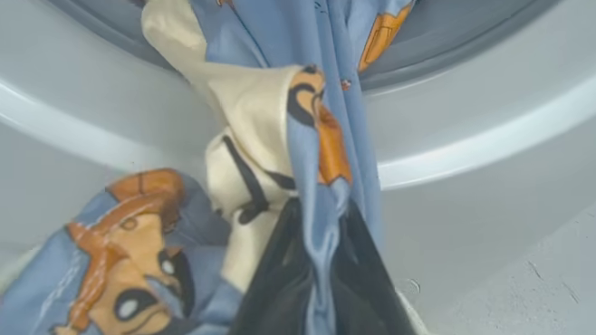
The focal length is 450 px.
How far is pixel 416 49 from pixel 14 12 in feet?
0.705

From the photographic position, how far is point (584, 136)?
275 mm

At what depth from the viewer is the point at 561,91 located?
26.4 cm

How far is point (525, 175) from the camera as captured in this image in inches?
12.11

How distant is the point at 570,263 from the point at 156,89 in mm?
751

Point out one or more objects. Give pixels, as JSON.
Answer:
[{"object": "clothes", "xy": [264, 117]}]

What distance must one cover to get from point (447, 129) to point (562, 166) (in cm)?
8.9

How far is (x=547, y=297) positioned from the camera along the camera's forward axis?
670mm

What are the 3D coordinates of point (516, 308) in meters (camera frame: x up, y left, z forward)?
(-0.211, -0.325, 0.641)

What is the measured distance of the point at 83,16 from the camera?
0.237m

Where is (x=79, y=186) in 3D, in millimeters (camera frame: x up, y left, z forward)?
(-13, 144, 304)

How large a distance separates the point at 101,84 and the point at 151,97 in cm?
2.8

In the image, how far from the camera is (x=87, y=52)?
0.247 metres

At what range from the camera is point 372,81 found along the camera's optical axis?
274 millimetres

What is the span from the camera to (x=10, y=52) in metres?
0.251
